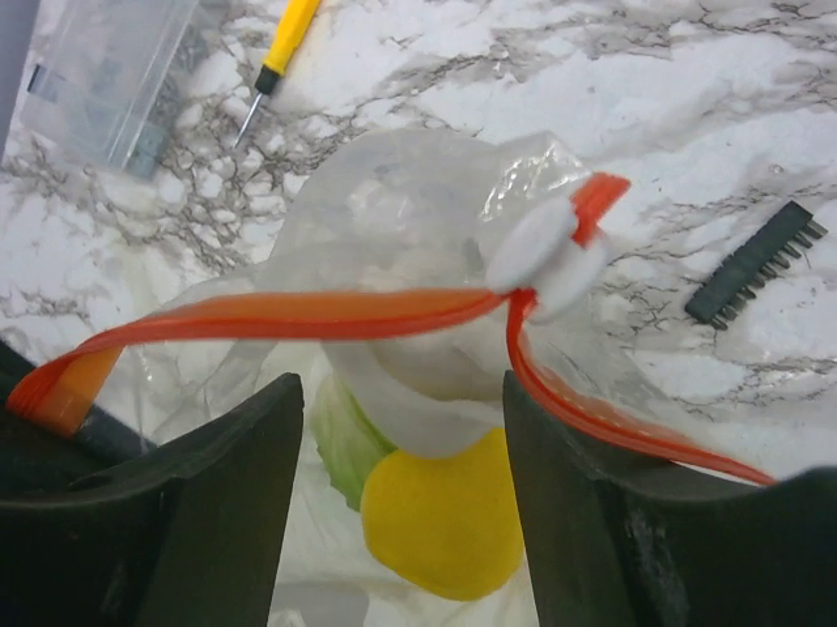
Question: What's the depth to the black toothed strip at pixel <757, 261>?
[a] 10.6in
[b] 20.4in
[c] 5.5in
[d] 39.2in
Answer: [a]

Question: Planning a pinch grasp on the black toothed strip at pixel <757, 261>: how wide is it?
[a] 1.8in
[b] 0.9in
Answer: [b]

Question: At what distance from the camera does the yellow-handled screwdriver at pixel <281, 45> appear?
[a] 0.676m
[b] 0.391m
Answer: [b]

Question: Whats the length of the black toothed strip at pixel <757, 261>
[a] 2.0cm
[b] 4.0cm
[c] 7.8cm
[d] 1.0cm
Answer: [c]

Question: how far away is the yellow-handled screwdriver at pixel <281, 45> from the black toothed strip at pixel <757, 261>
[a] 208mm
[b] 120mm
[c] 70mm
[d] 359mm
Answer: [d]

